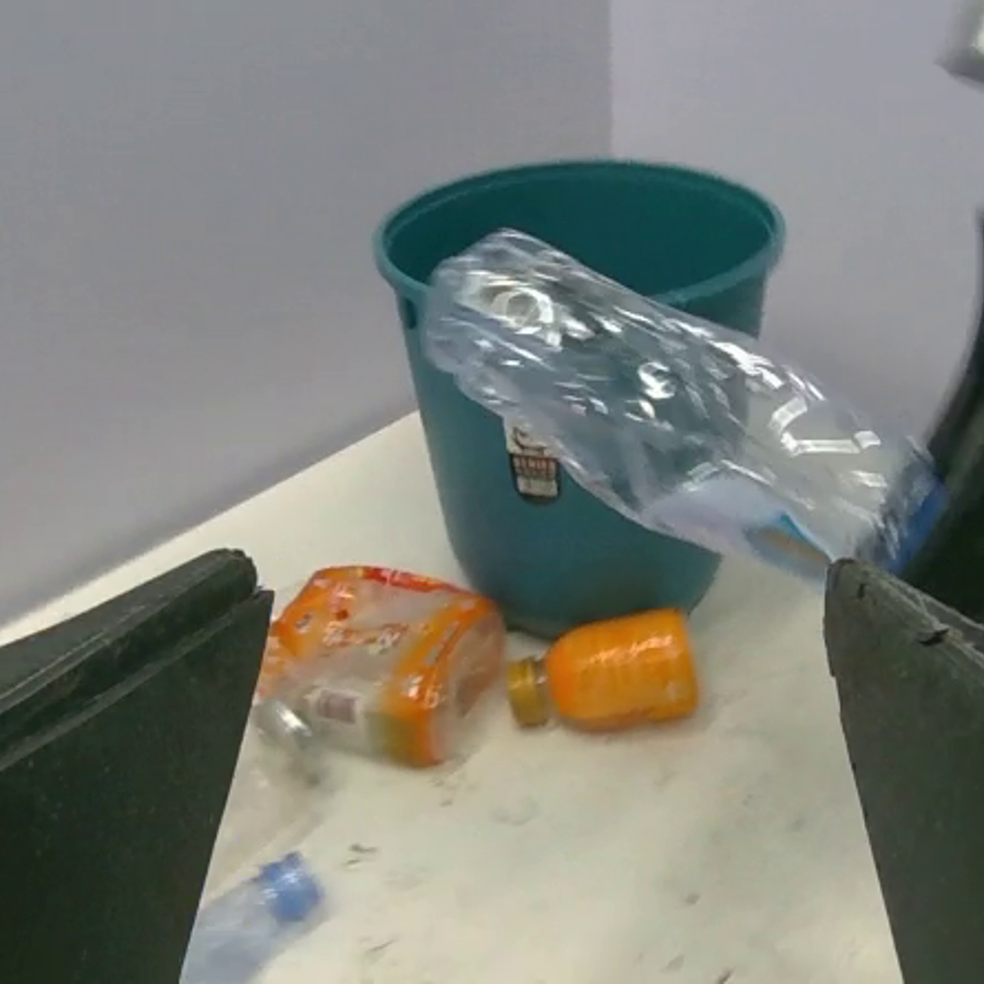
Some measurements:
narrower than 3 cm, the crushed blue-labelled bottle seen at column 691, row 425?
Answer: nope
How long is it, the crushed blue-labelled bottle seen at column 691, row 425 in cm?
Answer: 15.6
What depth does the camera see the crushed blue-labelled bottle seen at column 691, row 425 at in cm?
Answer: 26.4
